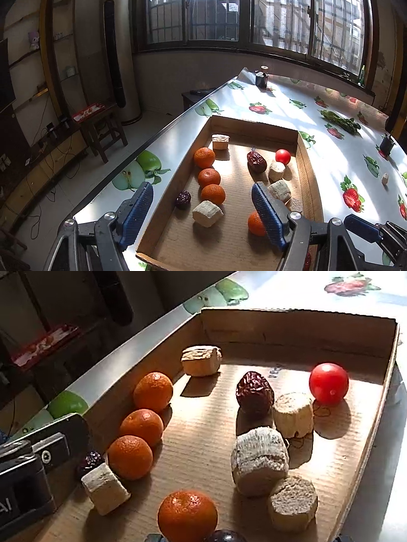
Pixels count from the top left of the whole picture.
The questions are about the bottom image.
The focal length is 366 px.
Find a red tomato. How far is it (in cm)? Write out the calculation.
Location: (329, 382)
Endpoints: (329, 363), (329, 408)
Size in pixels = 408 - 363 = 45 px
Physical size ≈ 3.2 cm
Depth = focal length * physical size / size in pixels = 366 * 3.2 / 45 = 26.0 cm
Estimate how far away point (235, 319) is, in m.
0.346
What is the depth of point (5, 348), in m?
1.558
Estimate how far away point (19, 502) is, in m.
0.089
